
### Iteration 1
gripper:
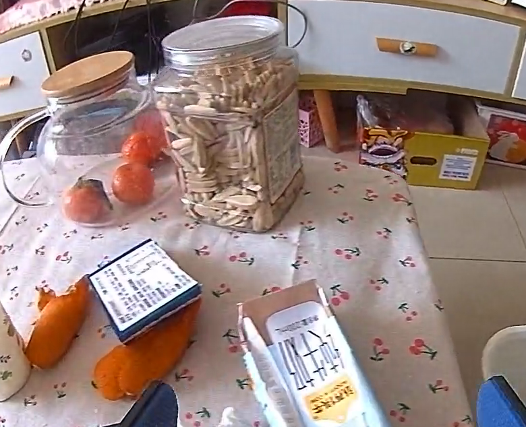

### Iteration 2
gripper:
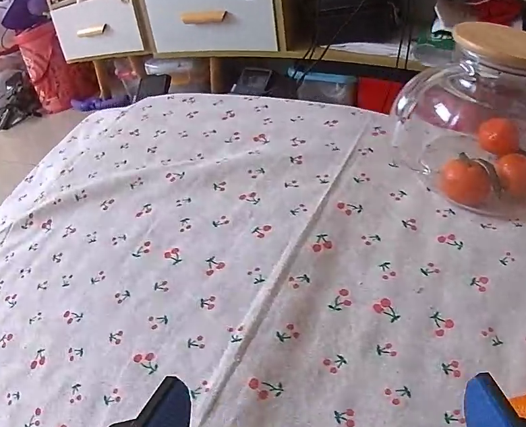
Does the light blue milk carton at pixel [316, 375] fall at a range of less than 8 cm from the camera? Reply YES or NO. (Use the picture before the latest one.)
NO

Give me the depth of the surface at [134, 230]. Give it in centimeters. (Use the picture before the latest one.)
34.0

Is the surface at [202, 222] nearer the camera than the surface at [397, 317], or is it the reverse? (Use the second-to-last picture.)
surface at [397, 317]

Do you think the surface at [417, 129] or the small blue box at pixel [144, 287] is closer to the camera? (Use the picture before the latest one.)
small blue box at pixel [144, 287]

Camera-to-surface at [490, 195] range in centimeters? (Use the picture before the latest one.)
82.3

